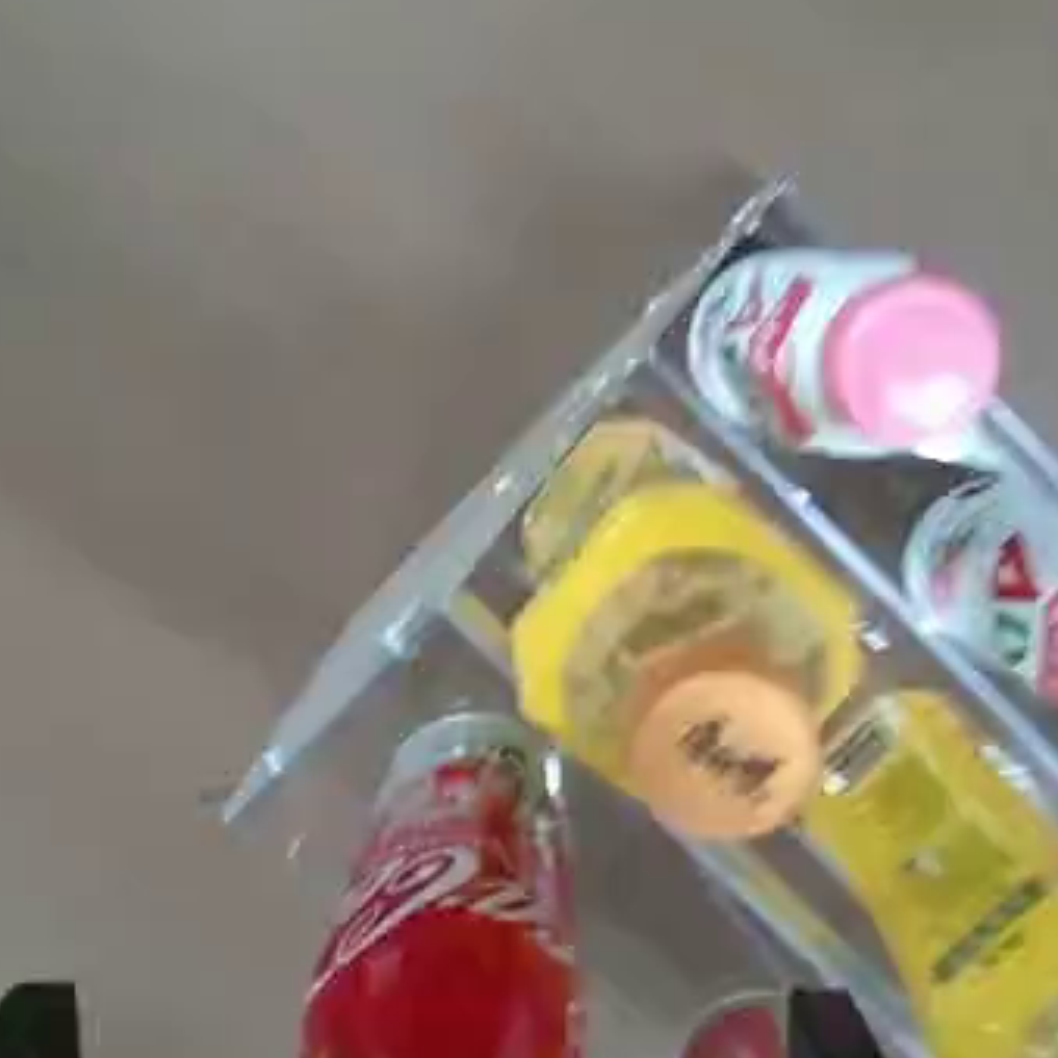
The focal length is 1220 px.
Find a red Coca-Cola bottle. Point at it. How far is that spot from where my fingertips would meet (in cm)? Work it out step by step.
Where the fingertips would meet: at (440, 1006), depth: about 15.6 cm
Red Coca-Cola bottle: at (441, 1009), depth: about 16.6 cm
Ahead = object depth - fingertip depth = 16.6 - 15.6 = 1.0 cm
Right of the fingertips: about 0.0 cm
Down from the fingertips: about 0.4 cm
Straight-line distance = sqrt(ahead^2 + right^2 + down^2) = sqrt(1.0^2 + 0.0^2 + 0.4^2) = 1.1 cm
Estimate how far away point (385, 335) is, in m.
0.480
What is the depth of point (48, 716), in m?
0.522
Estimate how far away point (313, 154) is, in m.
0.465
